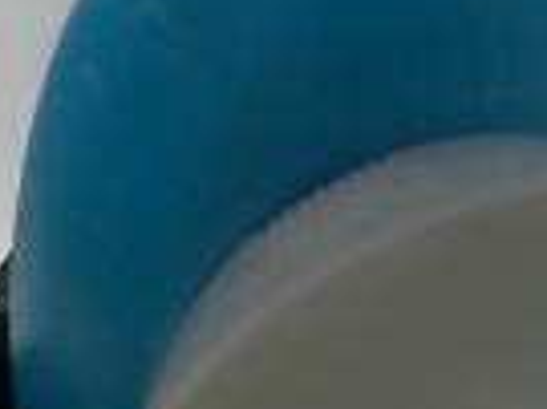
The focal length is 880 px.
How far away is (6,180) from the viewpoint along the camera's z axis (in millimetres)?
213

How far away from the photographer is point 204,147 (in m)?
0.084

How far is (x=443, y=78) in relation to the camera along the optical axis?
0.280 feet

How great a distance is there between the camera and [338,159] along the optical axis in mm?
84

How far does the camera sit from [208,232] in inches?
3.26

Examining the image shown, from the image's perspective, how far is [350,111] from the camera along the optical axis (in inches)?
3.32

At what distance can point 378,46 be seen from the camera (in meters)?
0.085

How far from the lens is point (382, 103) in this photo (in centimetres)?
8.4

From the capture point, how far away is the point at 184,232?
8.3cm
